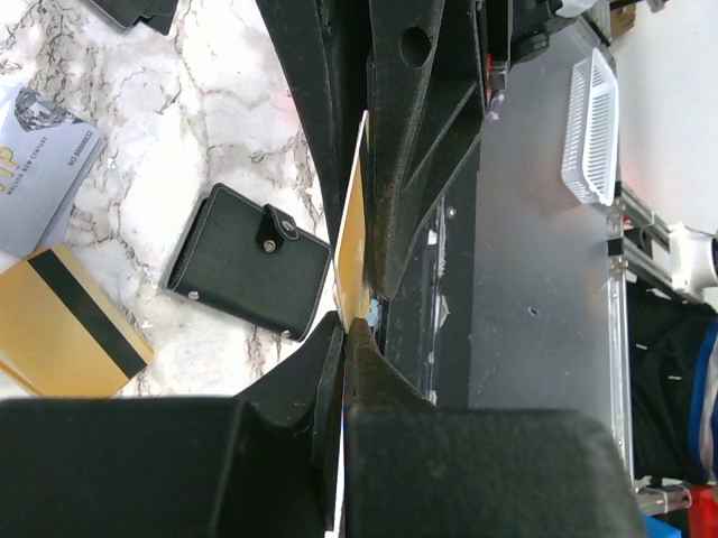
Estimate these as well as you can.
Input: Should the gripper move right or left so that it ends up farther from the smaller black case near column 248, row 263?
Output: Right.
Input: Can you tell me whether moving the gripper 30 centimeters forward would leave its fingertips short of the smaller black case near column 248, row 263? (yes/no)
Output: No.
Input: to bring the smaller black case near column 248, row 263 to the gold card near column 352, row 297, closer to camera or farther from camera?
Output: Closer.
